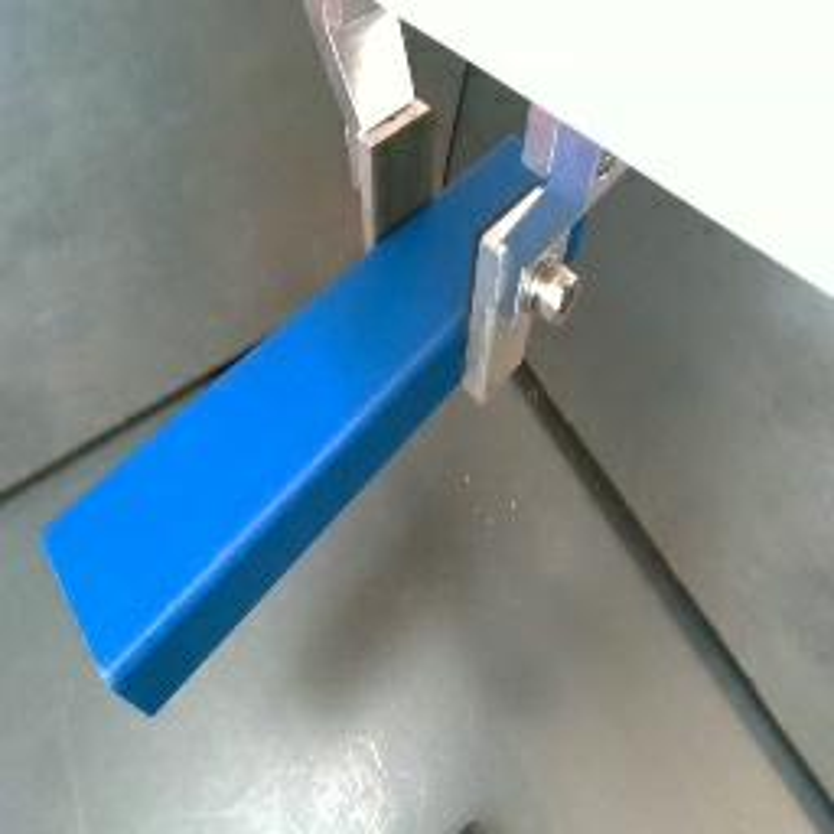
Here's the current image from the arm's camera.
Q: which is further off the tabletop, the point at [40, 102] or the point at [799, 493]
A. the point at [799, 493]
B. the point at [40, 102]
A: B
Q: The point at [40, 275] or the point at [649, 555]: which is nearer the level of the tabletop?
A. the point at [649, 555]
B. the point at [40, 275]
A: A
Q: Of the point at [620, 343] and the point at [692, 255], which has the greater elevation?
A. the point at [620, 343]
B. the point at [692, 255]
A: B
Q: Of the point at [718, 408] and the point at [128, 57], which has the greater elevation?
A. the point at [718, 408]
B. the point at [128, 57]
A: B
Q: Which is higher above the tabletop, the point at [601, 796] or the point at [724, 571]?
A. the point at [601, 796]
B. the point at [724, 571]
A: B
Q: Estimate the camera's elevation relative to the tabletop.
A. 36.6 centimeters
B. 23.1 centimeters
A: B
